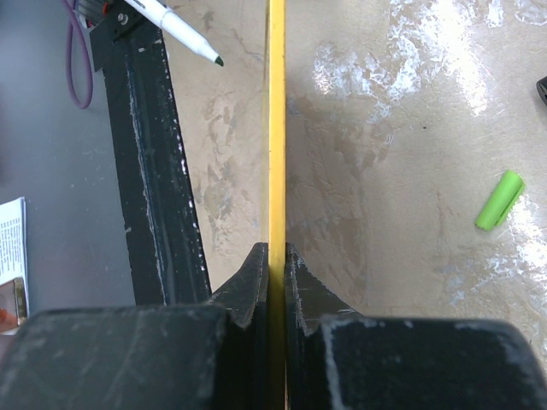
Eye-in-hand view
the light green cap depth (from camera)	22.3 centimeters.
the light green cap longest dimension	4.2 centimeters.
